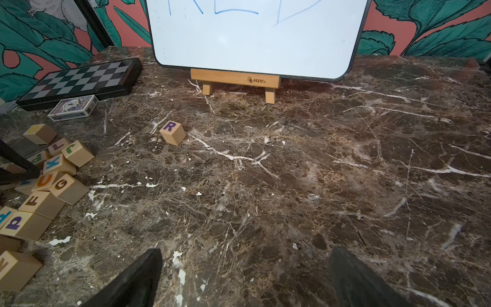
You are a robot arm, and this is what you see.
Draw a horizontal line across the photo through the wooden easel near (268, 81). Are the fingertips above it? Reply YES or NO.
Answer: NO
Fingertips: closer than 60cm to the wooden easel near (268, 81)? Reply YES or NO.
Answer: YES
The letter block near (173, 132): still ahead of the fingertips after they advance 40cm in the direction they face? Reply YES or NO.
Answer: NO
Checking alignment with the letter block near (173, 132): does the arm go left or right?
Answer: left
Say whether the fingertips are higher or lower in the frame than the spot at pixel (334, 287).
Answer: higher
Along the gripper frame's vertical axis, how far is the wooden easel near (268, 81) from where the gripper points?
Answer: 6.4cm up
